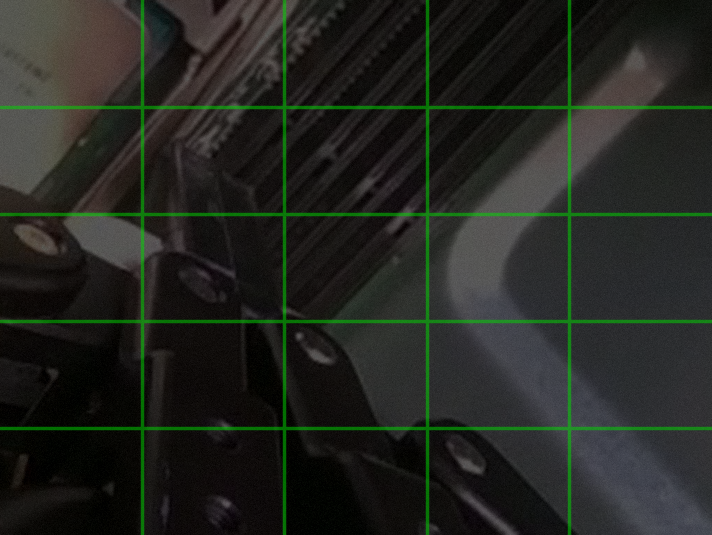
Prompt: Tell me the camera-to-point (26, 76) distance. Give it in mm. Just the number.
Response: 133

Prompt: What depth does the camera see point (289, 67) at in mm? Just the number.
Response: 158

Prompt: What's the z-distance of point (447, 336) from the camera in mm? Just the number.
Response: 186

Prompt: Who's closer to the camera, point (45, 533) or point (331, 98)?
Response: point (45, 533)

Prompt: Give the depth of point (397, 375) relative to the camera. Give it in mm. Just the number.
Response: 188

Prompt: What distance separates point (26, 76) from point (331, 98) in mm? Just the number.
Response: 49

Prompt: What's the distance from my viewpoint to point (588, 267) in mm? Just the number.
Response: 180

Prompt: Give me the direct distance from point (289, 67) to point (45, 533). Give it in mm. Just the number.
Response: 94

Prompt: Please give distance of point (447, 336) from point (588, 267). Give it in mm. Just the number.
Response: 25

